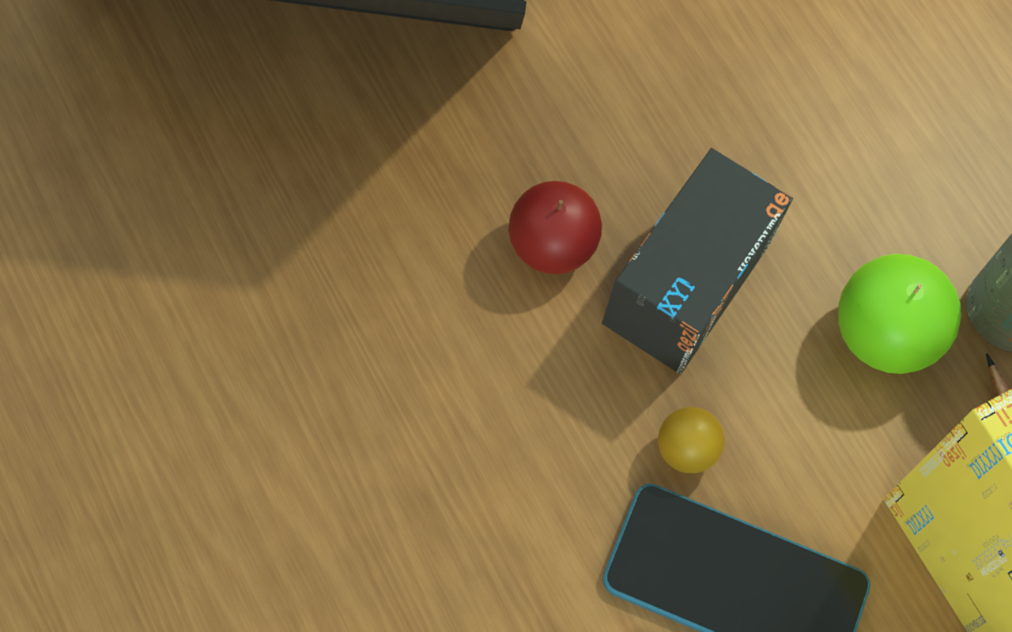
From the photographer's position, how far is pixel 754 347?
111.5cm

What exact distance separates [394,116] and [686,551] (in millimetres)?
368

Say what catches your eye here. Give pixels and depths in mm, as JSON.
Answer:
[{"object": "phone", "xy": [727, 571], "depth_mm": 1046}]

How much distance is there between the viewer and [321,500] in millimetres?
1054

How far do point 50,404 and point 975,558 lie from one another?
23.17 inches

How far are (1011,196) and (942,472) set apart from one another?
279mm

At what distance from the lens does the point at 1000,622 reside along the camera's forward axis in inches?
39.33

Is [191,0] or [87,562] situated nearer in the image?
[87,562]

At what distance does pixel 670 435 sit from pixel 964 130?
13.37 inches

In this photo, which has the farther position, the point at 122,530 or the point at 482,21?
the point at 482,21

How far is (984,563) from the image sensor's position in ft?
3.227

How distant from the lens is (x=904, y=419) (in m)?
1.102

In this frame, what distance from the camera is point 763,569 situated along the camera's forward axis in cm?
104.8

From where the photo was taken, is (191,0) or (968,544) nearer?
(968,544)

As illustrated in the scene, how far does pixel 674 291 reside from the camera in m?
1.044

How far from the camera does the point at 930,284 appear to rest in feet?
3.485

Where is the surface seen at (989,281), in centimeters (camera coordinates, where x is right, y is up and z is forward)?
(31.9, 2.3, 108.9)

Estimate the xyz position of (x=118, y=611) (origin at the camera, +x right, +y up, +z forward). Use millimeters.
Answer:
(-240, -182, 1019)
